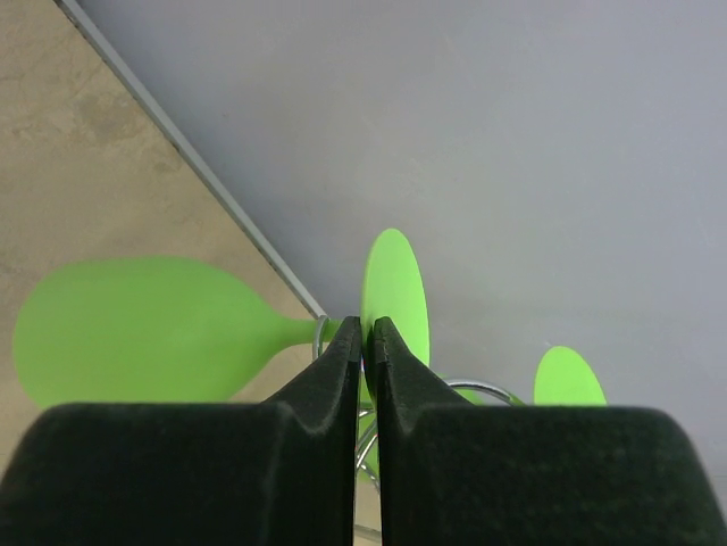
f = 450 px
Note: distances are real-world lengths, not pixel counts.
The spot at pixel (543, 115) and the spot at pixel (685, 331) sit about 21 centimeters from each other.
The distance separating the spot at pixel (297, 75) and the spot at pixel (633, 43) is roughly 24 centimeters.
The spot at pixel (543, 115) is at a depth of 30 centimeters.
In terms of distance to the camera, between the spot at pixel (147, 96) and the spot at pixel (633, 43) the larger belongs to the spot at pixel (147, 96).
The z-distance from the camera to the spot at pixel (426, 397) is 8 centimeters.
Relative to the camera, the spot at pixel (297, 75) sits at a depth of 36 centimeters.
